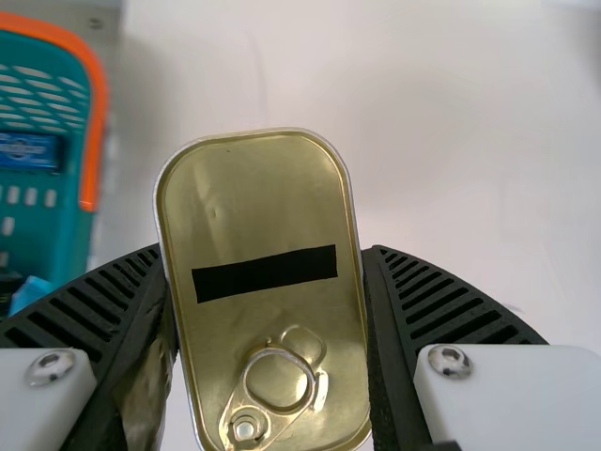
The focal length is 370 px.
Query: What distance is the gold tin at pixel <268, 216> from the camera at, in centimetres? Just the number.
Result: 10.5
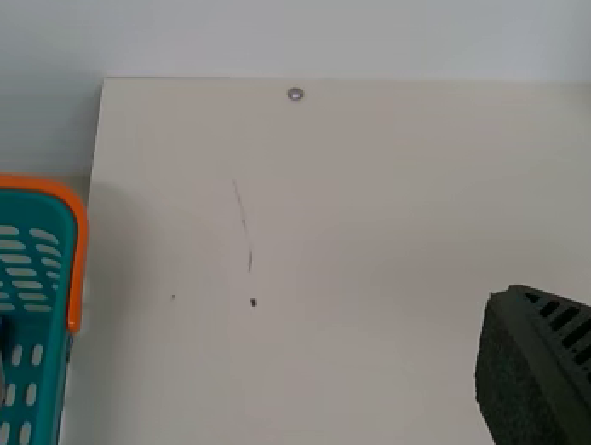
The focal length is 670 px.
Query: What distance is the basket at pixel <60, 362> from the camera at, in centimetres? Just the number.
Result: 38.9
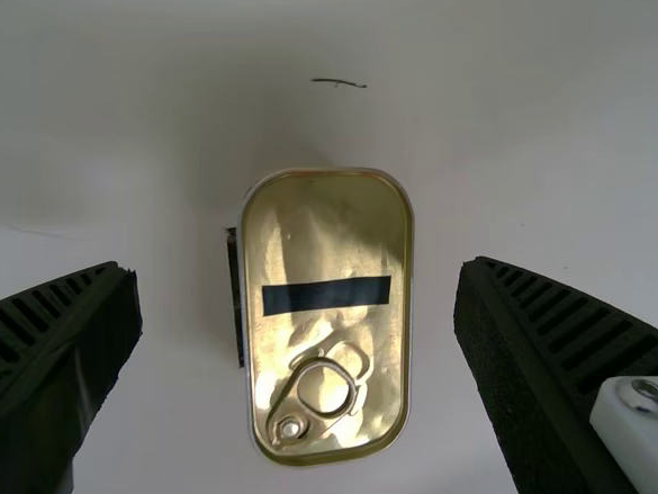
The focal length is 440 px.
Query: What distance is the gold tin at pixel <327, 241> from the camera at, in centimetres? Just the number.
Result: 13.8
